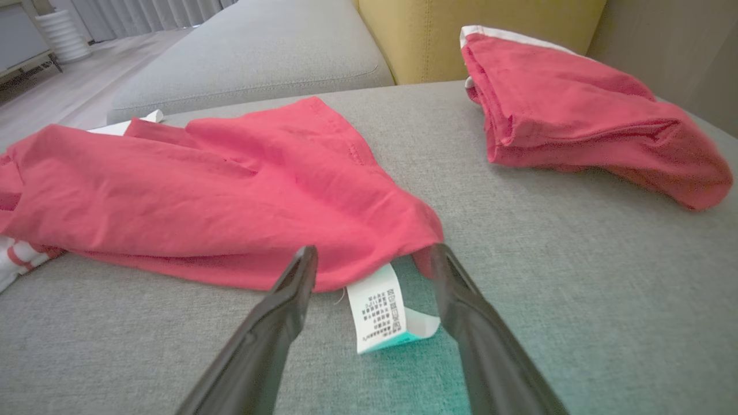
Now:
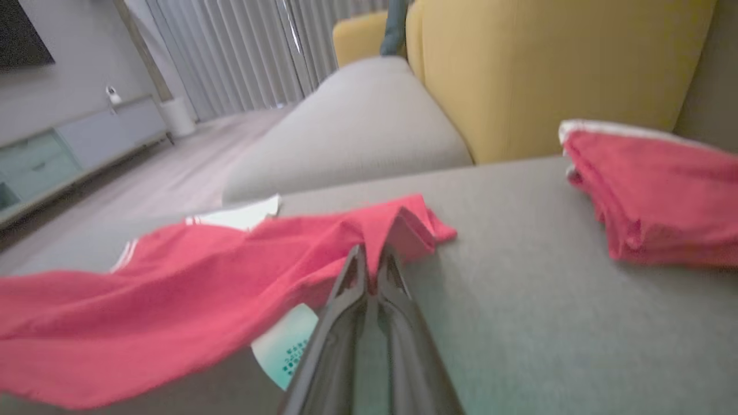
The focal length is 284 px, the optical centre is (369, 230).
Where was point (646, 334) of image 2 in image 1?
[506, 229]
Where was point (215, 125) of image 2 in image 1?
[114, 47]
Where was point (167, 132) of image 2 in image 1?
[50, 54]
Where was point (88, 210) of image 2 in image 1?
out of view
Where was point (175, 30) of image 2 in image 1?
out of view
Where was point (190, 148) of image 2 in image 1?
[83, 75]
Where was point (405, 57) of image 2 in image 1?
out of view
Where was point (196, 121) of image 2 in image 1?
[89, 42]
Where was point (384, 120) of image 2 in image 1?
[302, 37]
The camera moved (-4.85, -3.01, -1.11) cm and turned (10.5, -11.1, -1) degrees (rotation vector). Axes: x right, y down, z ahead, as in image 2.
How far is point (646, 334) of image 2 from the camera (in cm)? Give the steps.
Same point in image 1: (506, 229)
Lens distortion: too large to triangulate
Depth: about 15.5 cm
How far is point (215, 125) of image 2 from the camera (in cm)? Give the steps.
Same point in image 1: (114, 47)
Lens distortion: too large to triangulate
Depth: about 329.2 cm
